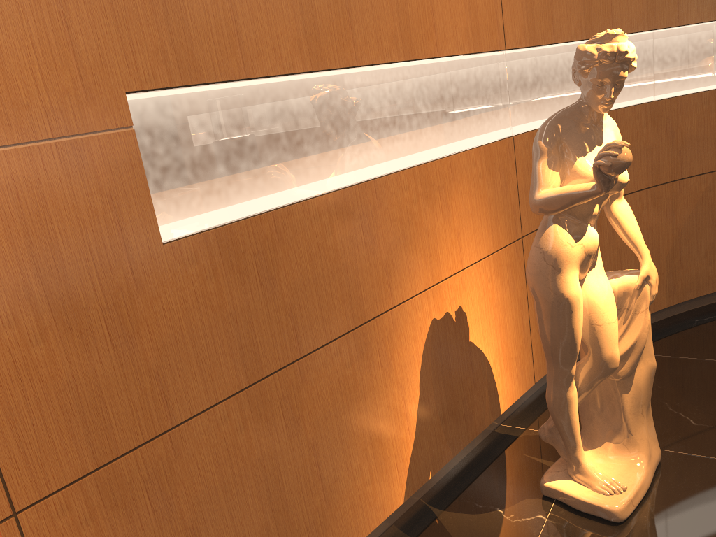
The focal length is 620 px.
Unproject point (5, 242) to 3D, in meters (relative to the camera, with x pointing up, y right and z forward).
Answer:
(0.06, -0.80, 1.41)

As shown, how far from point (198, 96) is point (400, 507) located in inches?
73.9

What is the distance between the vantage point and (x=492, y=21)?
2829 millimetres

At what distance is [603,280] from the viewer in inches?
95.0

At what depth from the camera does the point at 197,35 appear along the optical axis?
173 cm

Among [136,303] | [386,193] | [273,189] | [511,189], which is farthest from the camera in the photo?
[511,189]

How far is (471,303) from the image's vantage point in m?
2.87

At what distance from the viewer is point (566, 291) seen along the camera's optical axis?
226cm

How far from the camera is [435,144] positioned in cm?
259

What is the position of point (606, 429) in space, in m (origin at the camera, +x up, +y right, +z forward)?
(-0.70, 1.08, 2.69)

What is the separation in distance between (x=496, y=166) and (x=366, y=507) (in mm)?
1638

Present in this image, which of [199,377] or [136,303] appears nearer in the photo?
[136,303]

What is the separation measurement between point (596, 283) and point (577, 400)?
0.49m

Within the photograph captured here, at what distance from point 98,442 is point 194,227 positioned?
2.06 ft

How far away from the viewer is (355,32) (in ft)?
7.19

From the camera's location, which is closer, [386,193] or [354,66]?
[354,66]

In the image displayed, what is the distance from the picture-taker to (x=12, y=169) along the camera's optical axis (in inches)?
55.7

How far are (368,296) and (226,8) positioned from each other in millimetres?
1098

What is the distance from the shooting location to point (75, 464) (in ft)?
5.15

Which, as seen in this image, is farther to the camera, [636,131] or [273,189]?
[636,131]

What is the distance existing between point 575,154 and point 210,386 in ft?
4.81

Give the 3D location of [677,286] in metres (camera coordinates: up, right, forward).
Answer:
(-0.12, 2.11, 4.10)

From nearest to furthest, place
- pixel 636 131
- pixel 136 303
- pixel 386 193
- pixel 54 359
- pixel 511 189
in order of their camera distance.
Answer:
pixel 54 359 → pixel 136 303 → pixel 386 193 → pixel 511 189 → pixel 636 131
